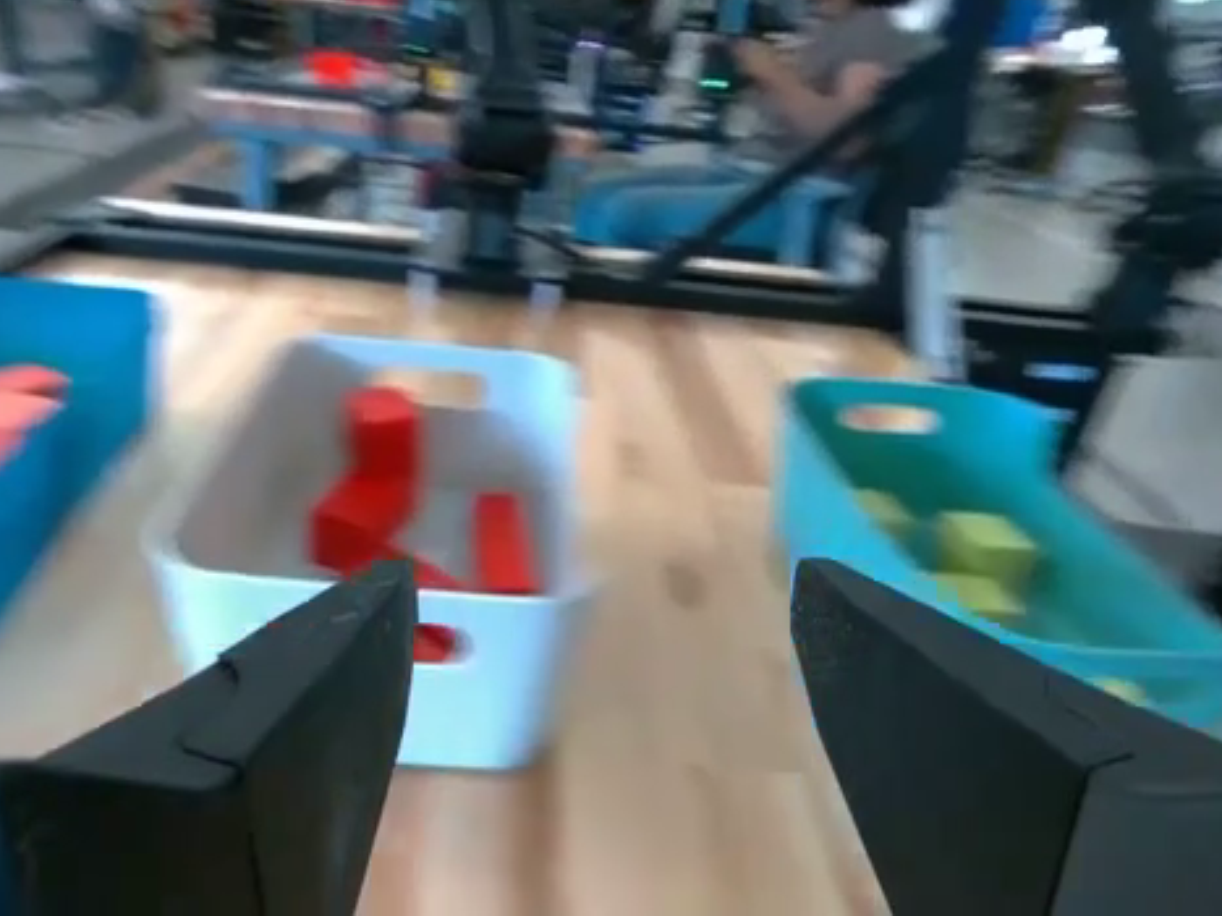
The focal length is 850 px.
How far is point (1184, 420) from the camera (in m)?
2.88
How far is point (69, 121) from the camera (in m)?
4.25
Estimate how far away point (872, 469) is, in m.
0.45
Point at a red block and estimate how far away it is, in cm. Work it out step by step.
Location: (385, 422)
Edge pixels: (383, 388), (383, 477)
Size in the image = 477 - 388 = 89 px
Physical size: about 4.1 cm
Depth = focal length * physical size / size in the image = 850 * 4.1 / 89 = 39.2 cm
